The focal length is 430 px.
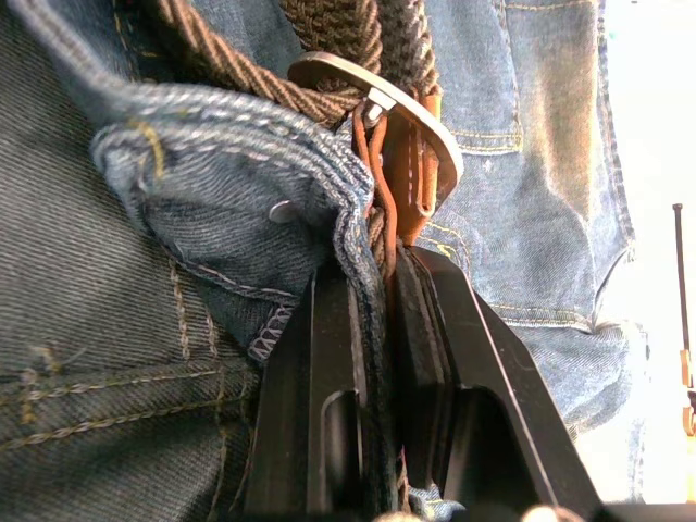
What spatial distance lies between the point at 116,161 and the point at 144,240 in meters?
0.025

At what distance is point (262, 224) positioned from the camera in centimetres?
8.0

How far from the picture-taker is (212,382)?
0.091 metres

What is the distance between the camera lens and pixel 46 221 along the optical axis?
0.076 m

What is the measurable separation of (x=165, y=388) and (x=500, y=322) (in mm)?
65

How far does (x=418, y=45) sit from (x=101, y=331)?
8.5 cm

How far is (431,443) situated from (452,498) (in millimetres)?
11

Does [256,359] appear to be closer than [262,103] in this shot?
No

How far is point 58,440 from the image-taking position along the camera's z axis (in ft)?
0.230

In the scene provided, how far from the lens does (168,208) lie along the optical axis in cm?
7.4

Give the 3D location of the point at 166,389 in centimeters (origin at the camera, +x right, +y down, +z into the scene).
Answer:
(-3.7, 2.6, 8.4)

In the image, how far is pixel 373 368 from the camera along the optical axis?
7.1cm

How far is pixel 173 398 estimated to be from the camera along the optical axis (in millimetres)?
85

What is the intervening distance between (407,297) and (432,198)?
0.098ft

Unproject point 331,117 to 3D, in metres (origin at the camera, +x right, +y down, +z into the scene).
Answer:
(-0.004, -0.027, 0.082)

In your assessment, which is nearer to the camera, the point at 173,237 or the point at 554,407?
the point at 554,407

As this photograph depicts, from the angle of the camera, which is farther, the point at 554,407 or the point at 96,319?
the point at 96,319

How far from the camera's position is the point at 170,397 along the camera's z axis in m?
0.084

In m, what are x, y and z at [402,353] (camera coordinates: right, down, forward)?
(0.008, 0.015, 0.066)

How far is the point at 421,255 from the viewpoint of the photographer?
8.3cm

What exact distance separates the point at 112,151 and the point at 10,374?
0.041 meters
